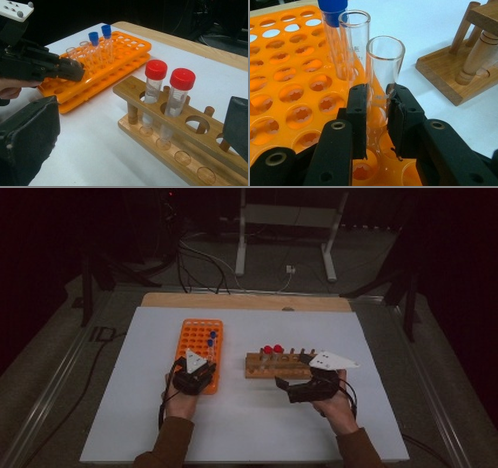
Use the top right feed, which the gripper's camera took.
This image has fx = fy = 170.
What's the distance to the blue-capped tube at pixel (332,9) from the camera position in mm? Answer: 84 mm.
how far apart point (277,30) and point (379,107)
Give it in mm. Answer: 158 mm.
How far back from the lens is the orange rack at pixel (254,86) in mm? Answer: 126 mm.
the depth at point (340,106) in mm? Answer: 120 mm.
Tell me the distance from the camera to point (461,78). Give it in mm. Answer: 176 mm.
